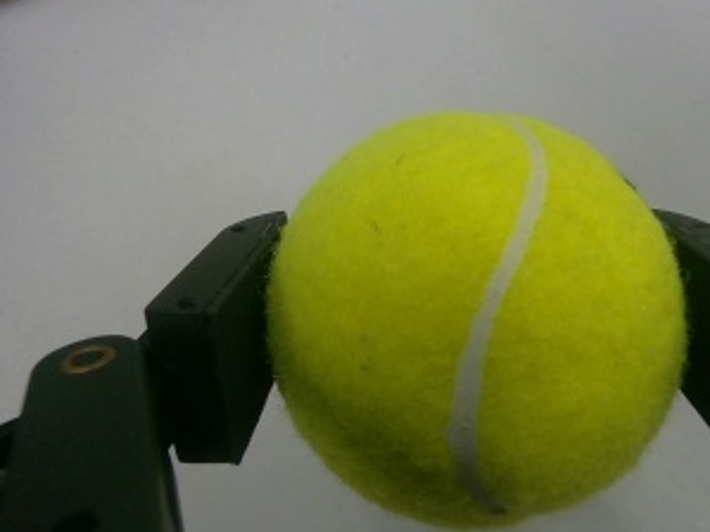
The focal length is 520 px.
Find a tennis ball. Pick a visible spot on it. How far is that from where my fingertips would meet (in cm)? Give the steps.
Where the fingertips would meet: pixel (467, 295), depth ≈ 11.2 cm
Tennis ball: pixel (478, 326), depth ≈ 6.5 cm
Forward = object depth − fingertip depth = 6.5 − 11.2 = -4.7 cm
Right of the fingertips ≈ -0.2 cm
Down from the fingertips ≈ 0.0 cm
Total distance = √(forward² + right² + down²) = √((-4.7)² + (-0.2)² + 0.0²) = 4.7 cm
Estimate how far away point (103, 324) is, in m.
0.19
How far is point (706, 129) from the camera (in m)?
0.18
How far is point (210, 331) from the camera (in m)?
0.07
